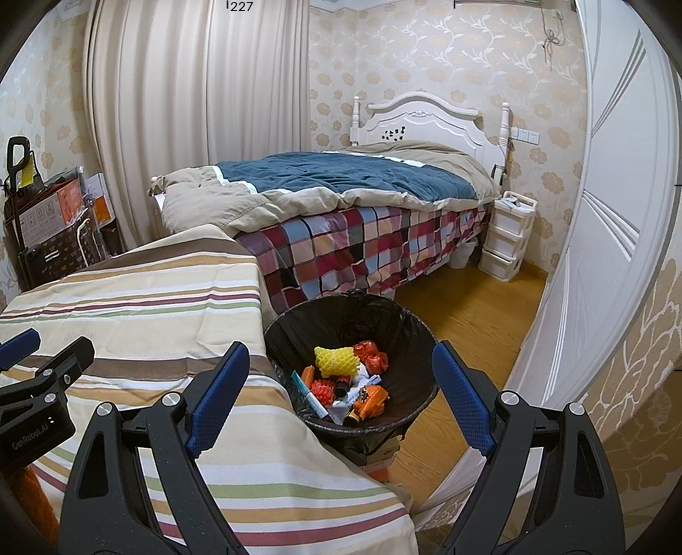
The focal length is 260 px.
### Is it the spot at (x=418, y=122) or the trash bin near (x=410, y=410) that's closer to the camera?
trash bin near (x=410, y=410)

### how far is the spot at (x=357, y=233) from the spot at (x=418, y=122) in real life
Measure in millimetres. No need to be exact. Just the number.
1728

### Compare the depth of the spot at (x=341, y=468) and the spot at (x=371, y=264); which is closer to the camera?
spot at (x=341, y=468)

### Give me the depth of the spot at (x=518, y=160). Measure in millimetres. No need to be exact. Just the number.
1474

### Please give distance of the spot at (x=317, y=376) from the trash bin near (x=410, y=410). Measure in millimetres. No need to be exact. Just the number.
176

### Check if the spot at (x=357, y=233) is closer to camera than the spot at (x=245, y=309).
No.

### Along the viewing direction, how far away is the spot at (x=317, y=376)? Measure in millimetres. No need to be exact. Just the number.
411

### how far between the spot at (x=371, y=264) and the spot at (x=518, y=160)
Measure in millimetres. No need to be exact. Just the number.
1552

